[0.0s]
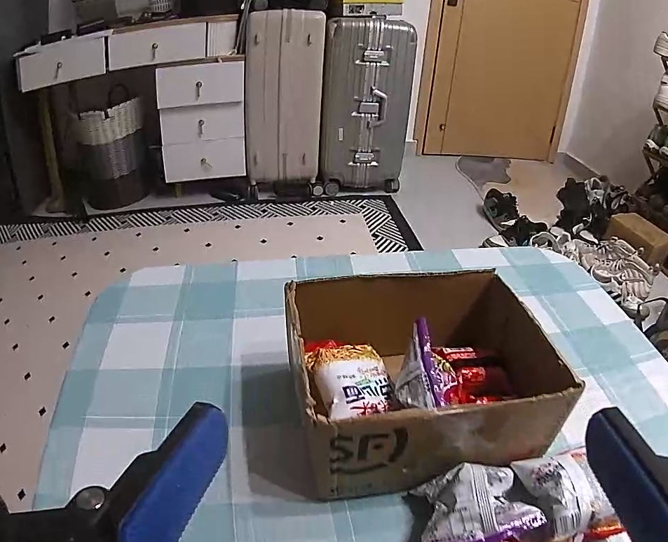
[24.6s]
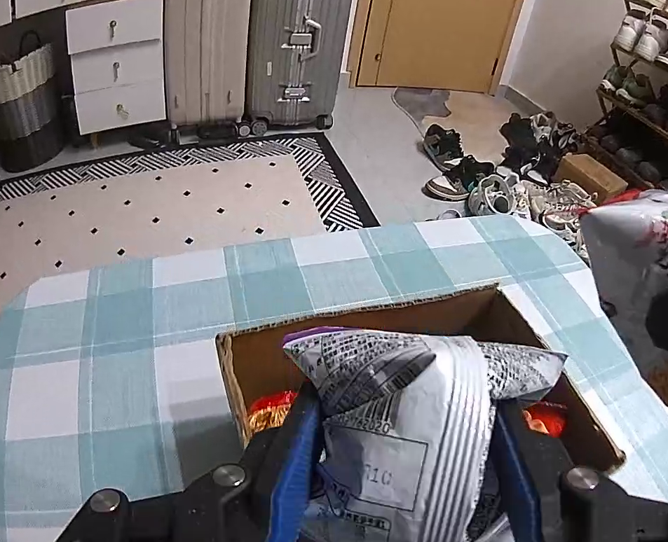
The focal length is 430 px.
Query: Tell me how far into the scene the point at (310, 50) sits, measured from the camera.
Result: Roughly 1.61 m
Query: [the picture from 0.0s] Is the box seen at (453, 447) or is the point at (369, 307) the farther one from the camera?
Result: The point at (369, 307)
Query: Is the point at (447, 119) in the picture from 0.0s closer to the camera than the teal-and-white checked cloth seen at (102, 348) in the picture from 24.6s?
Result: No
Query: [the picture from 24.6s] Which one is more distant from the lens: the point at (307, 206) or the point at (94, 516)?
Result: The point at (307, 206)
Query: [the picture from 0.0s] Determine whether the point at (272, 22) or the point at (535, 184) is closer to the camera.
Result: The point at (272, 22)
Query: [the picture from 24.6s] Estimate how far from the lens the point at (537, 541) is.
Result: Roughly 0.06 m
